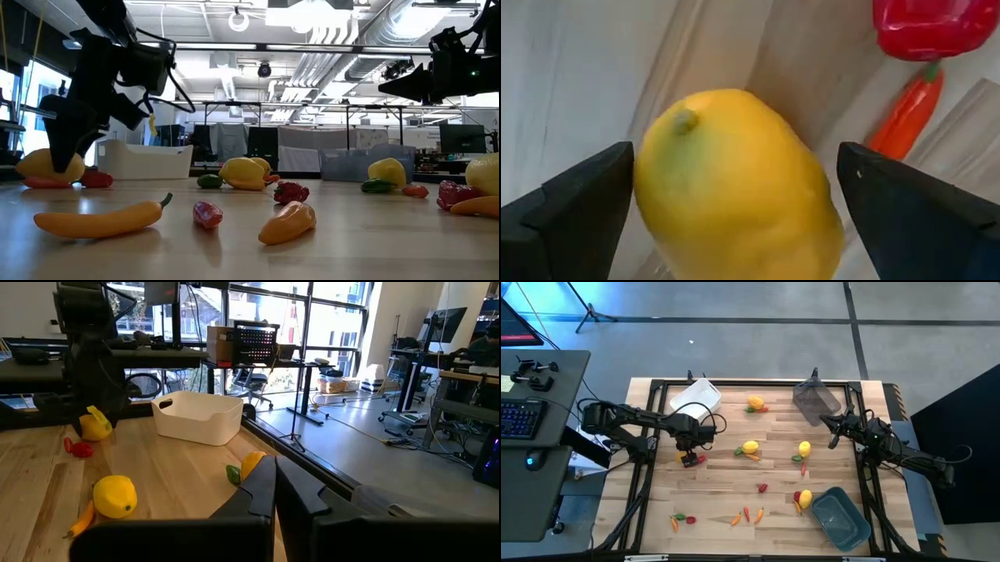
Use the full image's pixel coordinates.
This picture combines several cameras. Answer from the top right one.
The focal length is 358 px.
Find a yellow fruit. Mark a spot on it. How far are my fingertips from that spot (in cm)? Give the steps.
Where the fingertips would meet: pixel (741, 160), depth ≈ 11.0 cm
Yellow fruit: pixel (736, 195), depth ≈ 9.3 cm
Ahead = object depth − fingertip depth = 9.3 − 11.0 = -1.7 cm
Right of the fingertips ≈ -0.3 cm
Down from the fingertips ≈ 0.6 cm
Distance = √(ahead² + right² + down²) = √((-1.7)² + (-0.3)² + 0.6²) = 1.8 cm
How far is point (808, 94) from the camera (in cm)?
12.4
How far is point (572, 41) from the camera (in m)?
0.118
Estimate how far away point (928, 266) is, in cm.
6.9
